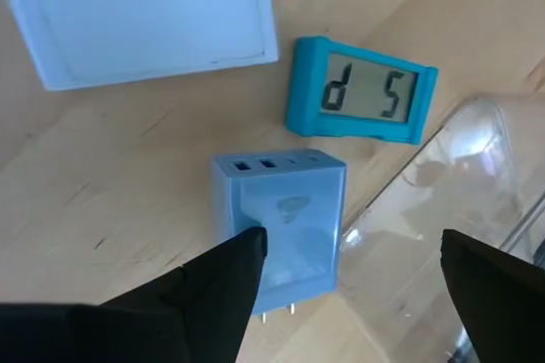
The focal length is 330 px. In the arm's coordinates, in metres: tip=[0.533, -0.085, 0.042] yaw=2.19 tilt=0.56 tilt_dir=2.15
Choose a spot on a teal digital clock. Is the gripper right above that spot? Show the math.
Teal digital clock: pixel (362, 91)
Spot straight below the gripper: (328, 225)
Gap right in the picture: about 0.027 m
Gap up in the picture: about 0.045 m
Picture right, in the arm's axes = (cos(yaw), sin(yaw)) = (cos(2.19), sin(2.19)) = (-0.580, 0.814)
Picture up, in the arm's axes = (-sin(yaw), cos(yaw)) = (-0.814, -0.580)
Move = gap right * picture right + gap up * picture up = 0.027 * (-0.580, 0.814) + 0.045 * (-0.814, -0.580) = (-0.052, -0.004) m
Goal = tip + move = (0.533, -0.085) + (-0.052, -0.004) = (0.481, -0.089) m
Length of the move = sqrt((-0.052)^2 + (-0.004)^2) = 0.052 m
Lined up (within 0.02 m)? 0.052 >= 0.02, so no
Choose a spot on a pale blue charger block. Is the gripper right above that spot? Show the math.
Pale blue charger block: pixel (282, 227)
Spot straight below the gripper: (328, 225)
Gap right in the picture: about -0.018 m
Gap up in the picture: about 0.004 m
Picture right, in the arm's axes = (cos(yaw), sin(yaw)) = (cos(2.19), sin(2.19)) = (-0.580, 0.814)
Picture up, in the arm's axes = (-sin(yaw), cos(yaw)) = (-0.814, -0.580)
Move = gap right * picture right + gap up * picture up = -0.018 * (-0.580, 0.814) + 0.004 * (-0.814, -0.580) = (0.007, -0.017) m
Goal = tip + move = (0.533, -0.085) + (0.007, -0.017) = (0.540, -0.102) m
Length of the move = sqrt(0.007^2 + (-0.017)^2) = 0.018 m
Lined up (within 0.02 m)? 0.018 < 0.02, so yes
